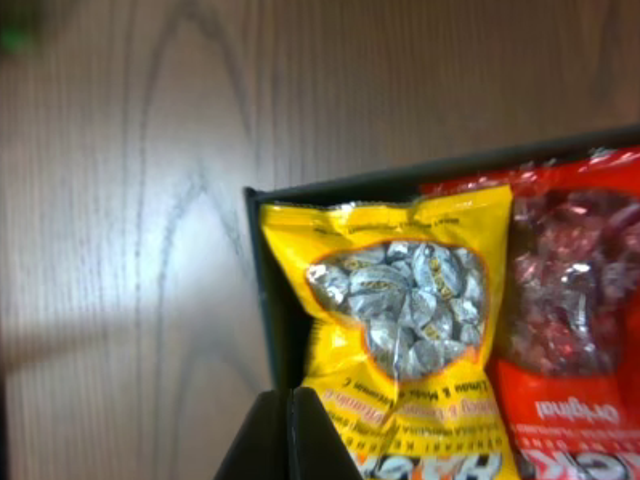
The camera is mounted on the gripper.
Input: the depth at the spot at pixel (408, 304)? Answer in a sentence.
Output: Measured from the camera, the spot at pixel (408, 304) is 0.228 m away.
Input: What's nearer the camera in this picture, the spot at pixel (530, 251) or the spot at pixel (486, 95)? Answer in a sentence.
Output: Out of the spot at pixel (530, 251) and the spot at pixel (486, 95), closest to the camera is the spot at pixel (530, 251).
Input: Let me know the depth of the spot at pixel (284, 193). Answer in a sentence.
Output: The spot at pixel (284, 193) lies at roughly 0.223 m from the camera.
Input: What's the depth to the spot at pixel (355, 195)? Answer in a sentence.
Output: Measured from the camera, the spot at pixel (355, 195) is 0.230 m away.
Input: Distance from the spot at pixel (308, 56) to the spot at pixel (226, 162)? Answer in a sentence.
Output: The spot at pixel (226, 162) and the spot at pixel (308, 56) are 0.078 m apart.
